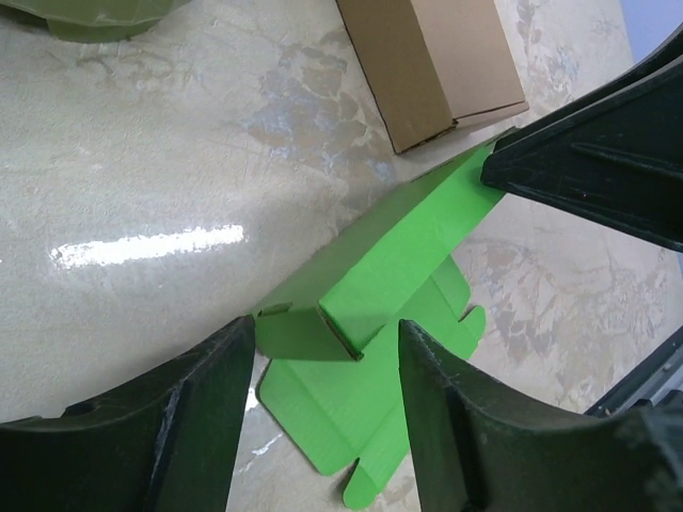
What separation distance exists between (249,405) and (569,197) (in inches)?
6.68

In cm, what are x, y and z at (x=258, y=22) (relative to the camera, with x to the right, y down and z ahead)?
(-5.0, -13.3, 23.2)

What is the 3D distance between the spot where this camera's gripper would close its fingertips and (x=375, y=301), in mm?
20

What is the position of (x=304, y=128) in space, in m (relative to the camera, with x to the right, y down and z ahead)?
(-0.025, -0.076, 0.241)

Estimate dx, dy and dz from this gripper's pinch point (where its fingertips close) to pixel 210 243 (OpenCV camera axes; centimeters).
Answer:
(-5.8, -3.2, 5.2)

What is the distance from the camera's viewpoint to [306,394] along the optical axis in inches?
8.60

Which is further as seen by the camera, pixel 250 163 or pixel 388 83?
pixel 388 83

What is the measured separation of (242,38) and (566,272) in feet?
1.12

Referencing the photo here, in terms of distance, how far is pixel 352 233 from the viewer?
0.21 meters

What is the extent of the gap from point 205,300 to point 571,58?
487mm

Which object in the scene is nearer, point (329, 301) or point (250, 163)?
point (329, 301)

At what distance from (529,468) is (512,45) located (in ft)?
1.43

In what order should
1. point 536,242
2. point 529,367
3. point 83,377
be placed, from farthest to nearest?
1. point 536,242
2. point 529,367
3. point 83,377

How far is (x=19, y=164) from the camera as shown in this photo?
0.16 meters

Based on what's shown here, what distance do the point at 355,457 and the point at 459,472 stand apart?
17.5 cm

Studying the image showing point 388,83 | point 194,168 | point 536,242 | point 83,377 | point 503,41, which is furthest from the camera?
point 536,242

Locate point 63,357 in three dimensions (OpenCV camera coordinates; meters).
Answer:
(-0.111, 0.038, 0.160)

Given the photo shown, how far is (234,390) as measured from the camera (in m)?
0.12

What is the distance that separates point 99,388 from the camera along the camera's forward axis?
0.17 metres

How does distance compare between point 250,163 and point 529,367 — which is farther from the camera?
point 529,367

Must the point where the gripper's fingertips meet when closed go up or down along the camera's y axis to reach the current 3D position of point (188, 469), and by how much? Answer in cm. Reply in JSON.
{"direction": "down", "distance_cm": 1.9}

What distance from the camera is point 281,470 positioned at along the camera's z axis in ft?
0.67

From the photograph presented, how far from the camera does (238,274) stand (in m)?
0.21

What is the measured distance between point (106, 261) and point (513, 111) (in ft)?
0.85

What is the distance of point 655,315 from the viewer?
511 millimetres

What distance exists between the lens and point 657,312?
517mm

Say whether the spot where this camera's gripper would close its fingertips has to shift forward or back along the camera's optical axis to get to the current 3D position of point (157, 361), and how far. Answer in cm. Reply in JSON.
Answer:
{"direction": "forward", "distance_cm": 3.1}
